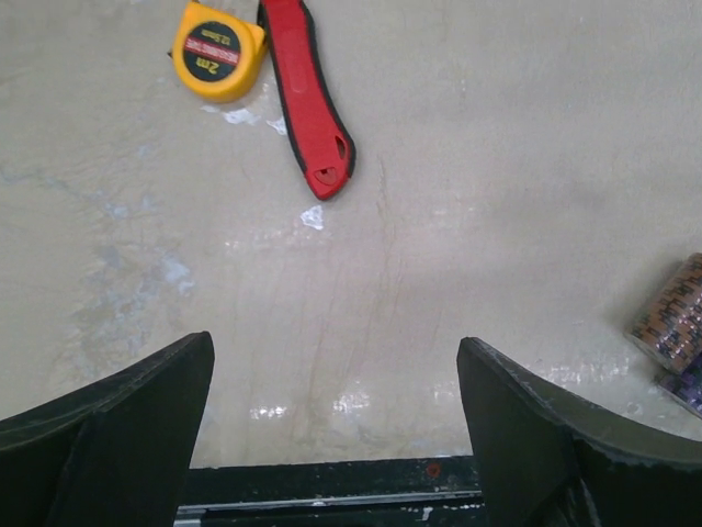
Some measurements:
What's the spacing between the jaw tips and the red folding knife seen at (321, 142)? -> approx. 197 mm
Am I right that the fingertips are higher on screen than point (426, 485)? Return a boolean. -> true
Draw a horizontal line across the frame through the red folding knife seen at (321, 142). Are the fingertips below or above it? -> below
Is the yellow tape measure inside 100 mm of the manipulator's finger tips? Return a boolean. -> false
